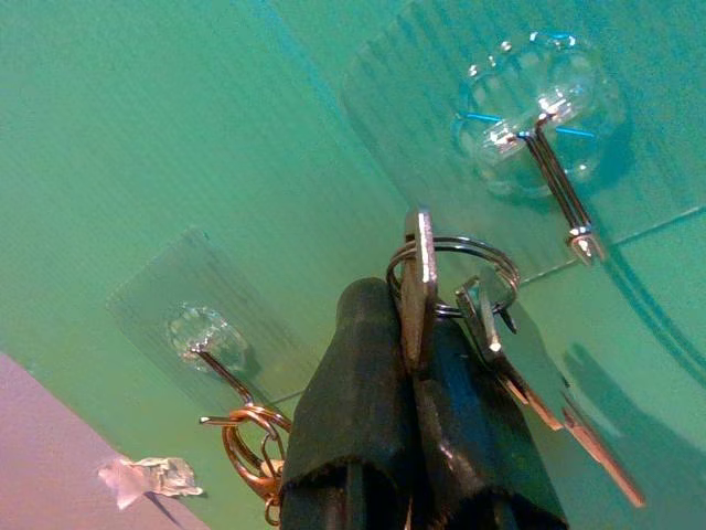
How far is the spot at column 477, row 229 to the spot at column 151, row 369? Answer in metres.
I get 0.15 meters.

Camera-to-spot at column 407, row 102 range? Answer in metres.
Estimated at 0.11 meters.

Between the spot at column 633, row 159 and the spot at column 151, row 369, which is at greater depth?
Farther: the spot at column 151, row 369

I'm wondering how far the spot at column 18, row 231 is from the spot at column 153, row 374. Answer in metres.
About 0.08 meters, straight-line.

